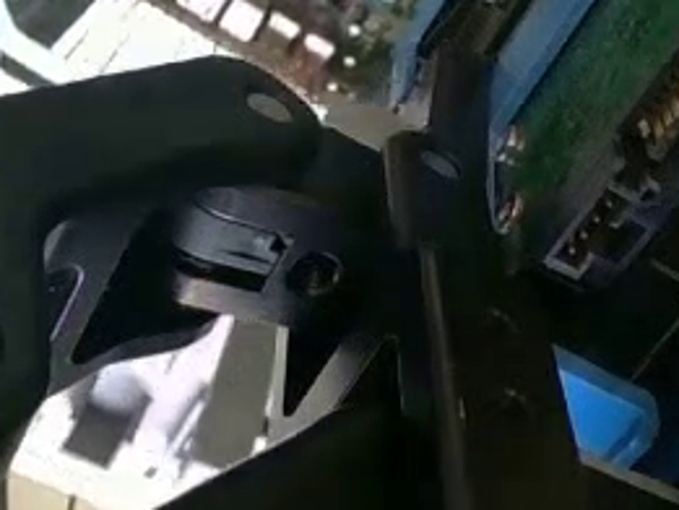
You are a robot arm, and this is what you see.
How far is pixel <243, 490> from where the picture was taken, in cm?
Depth: 7 cm.
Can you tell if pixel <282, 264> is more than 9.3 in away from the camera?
No.
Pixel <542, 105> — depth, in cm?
12 cm from the camera.
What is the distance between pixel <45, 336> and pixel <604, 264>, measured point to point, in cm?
~6 cm
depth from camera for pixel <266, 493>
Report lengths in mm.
Roughly 74 mm.
